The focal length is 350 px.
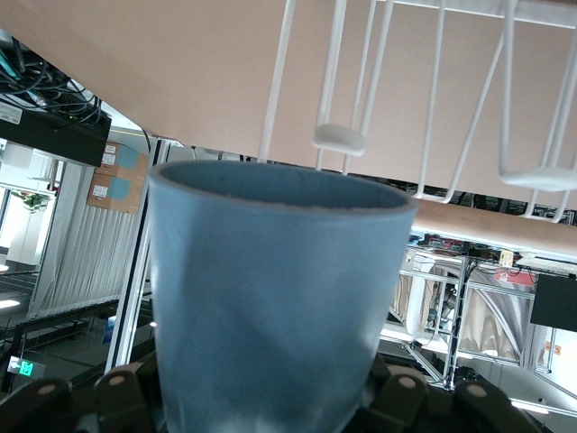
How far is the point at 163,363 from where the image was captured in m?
0.10

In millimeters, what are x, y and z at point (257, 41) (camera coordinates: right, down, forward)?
(-35, -187, 363)

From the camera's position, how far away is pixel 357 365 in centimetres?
9.6

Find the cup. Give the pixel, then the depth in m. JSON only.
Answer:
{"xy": [270, 298], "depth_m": 0.079}

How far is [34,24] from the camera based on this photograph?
16.59 inches

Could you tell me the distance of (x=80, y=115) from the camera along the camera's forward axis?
2.335 feet

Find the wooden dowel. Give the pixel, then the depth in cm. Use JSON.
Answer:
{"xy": [488, 222], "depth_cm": 16.5}

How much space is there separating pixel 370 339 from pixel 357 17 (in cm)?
29.0

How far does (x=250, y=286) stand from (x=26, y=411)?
0.242 feet

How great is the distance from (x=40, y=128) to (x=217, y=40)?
1.715 feet

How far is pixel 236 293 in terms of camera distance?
0.258ft

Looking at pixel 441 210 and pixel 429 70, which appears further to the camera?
pixel 429 70

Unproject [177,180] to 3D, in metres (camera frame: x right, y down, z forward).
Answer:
(-0.036, -0.012, 0.109)

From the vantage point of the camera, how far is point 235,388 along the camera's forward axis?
8.9 cm

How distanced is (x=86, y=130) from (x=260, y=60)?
1.778ft

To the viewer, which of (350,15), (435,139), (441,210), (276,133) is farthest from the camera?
(276,133)

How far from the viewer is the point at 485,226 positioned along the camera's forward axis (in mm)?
166

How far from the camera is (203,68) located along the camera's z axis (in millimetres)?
450

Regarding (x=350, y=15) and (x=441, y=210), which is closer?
(x=441, y=210)
